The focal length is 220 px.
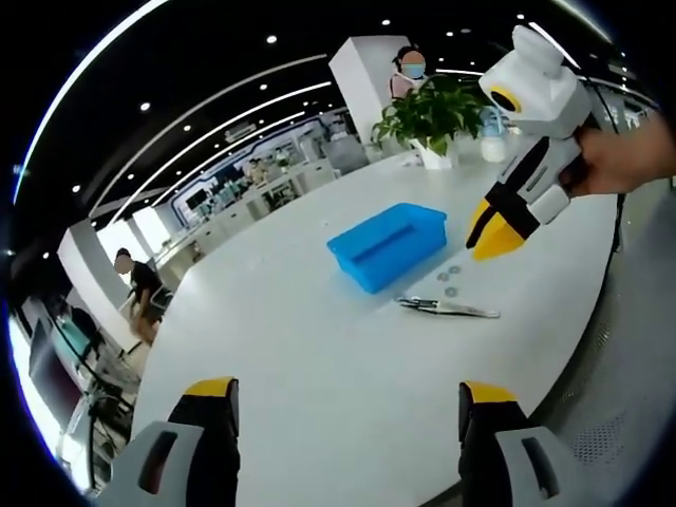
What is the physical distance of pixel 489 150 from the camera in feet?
1.861

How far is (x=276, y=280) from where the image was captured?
1.501 feet

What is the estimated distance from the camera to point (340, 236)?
1.216 ft

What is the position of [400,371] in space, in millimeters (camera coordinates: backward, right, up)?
(-208, 51, -98)

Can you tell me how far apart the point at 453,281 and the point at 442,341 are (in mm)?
95

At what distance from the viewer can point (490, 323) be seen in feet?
0.670

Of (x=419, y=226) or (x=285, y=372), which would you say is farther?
(x=419, y=226)

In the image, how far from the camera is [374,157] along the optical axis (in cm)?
257.8

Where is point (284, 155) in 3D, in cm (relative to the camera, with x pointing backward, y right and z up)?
(-468.2, -160.0, 287.6)

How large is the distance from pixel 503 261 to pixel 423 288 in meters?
0.127

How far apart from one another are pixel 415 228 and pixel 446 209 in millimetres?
107

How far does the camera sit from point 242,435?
194 mm

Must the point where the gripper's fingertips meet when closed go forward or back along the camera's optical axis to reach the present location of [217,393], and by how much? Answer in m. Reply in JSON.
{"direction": "back", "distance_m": 0.036}

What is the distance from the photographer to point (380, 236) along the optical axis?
0.399 metres

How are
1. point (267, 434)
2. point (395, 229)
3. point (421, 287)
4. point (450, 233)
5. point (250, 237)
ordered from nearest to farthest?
point (267, 434), point (421, 287), point (450, 233), point (395, 229), point (250, 237)

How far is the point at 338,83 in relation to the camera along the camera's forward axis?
105.22 inches

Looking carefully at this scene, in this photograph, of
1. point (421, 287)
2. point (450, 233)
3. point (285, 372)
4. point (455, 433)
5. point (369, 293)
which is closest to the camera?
point (455, 433)

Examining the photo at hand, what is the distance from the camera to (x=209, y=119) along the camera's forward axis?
2.894m

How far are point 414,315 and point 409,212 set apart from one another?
0.213 meters

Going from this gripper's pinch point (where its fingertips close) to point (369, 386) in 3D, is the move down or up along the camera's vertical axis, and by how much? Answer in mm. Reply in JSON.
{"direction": "down", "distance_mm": 55}

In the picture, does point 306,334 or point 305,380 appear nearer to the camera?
point 305,380

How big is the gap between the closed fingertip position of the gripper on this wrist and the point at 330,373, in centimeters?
13.5

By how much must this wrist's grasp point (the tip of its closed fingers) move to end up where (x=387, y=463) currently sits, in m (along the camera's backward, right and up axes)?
(-0.022, 0.027, -0.101)

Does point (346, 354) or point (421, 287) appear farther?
point (421, 287)

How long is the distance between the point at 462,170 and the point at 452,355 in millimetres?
642

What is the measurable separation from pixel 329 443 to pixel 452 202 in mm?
499

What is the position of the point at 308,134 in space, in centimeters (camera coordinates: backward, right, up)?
(-463.8, -102.9, 343.8)
